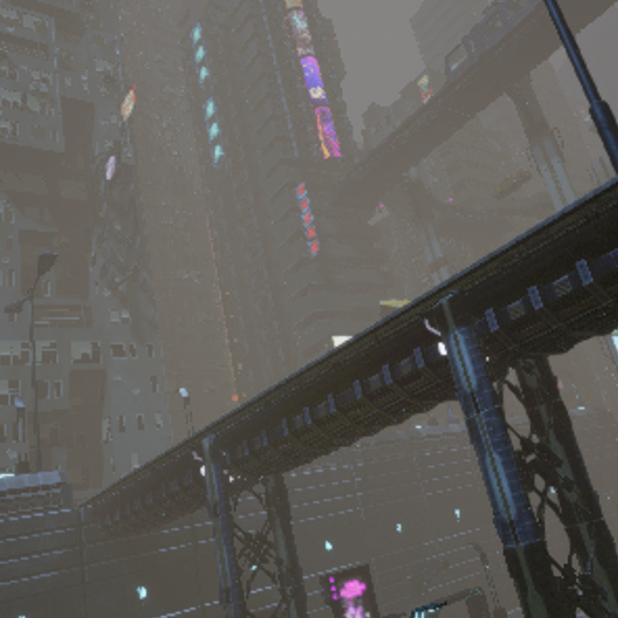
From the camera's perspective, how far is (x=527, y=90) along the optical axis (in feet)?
192

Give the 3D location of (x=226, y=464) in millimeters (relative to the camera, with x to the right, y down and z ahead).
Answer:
(-2966, 5725, 25936)

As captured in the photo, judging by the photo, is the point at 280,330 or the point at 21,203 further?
the point at 280,330

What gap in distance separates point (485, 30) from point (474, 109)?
23.3 feet

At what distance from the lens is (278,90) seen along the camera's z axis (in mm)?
76347

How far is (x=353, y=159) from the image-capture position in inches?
3007

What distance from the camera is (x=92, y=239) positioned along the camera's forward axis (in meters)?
59.5

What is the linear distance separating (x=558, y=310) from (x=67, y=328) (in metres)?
46.9

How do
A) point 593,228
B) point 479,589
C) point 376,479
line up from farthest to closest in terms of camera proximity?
point 376,479 → point 479,589 → point 593,228

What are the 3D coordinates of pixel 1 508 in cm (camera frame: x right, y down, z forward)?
(-1475, 949, 3462)

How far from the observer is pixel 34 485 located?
1413 inches

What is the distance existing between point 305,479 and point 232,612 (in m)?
19.6

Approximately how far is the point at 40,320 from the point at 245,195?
3103 cm

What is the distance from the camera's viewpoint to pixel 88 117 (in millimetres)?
62236

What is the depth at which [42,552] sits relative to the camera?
3474 centimetres

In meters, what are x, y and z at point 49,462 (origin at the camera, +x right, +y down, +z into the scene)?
(-18.74, 10.97, 51.67)

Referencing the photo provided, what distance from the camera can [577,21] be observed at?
169 feet

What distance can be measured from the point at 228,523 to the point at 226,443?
2.88 m

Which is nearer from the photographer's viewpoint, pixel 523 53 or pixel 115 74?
pixel 523 53

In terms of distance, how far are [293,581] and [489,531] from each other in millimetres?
29663

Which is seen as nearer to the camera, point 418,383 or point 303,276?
point 418,383

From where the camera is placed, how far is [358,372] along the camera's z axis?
1964cm

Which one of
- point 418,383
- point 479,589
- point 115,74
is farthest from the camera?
point 115,74
